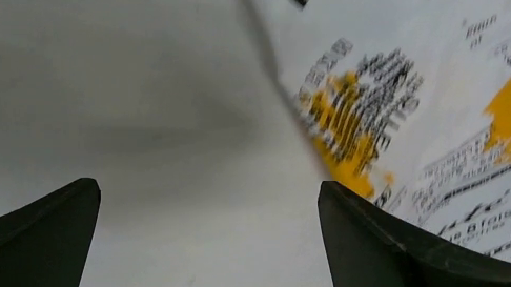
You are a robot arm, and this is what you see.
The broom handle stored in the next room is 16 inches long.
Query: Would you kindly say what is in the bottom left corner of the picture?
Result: It is one of the gripper's dark fingers.
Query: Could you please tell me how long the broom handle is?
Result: 16 inches
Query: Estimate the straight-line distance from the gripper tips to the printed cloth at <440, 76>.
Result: 0.130 metres
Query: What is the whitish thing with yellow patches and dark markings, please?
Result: A printed sheet, perhaps cloth
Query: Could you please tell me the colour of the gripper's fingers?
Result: Black
